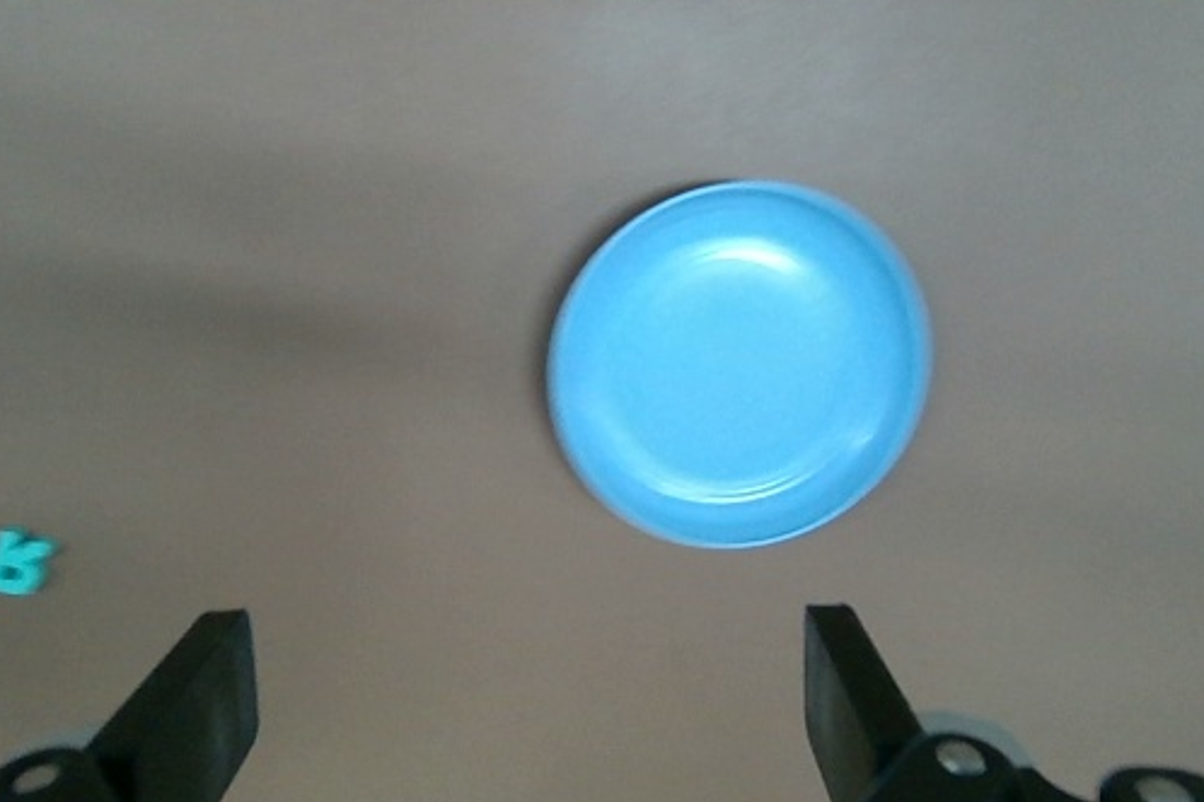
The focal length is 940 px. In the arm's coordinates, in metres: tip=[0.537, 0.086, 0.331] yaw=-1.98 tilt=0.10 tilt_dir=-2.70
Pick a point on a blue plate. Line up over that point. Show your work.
Blue plate: at (741, 346)
Going straight down, the gripper lands at: (518, 279)
Error right in the picture ≈ 0.118 m
Error up in the picture ≈ -0.038 m
Picture right, in the arm's axes = (cos(yaw), sin(yaw)) = (cos(-1.98), sin(-1.98)) = (-0.398, -0.917)
Picture up, in the arm's axes = (-sin(yaw), cos(yaw)) = (0.917, -0.398)
Move = error right × picture right + error up × picture up = 0.118 × (-0.398, -0.917) + (-0.038) × (0.917, -0.398) = (-0.082, -0.093) m
Goal = tip + move = (0.537, 0.086) + (-0.082, -0.093) = (0.455, -0.007) m
Length of the move = √((-0.082)² + (-0.093)²) = 0.124 m
Lined up before the move (within 0.02 m)? 0.124 ≥ 0.02, so no
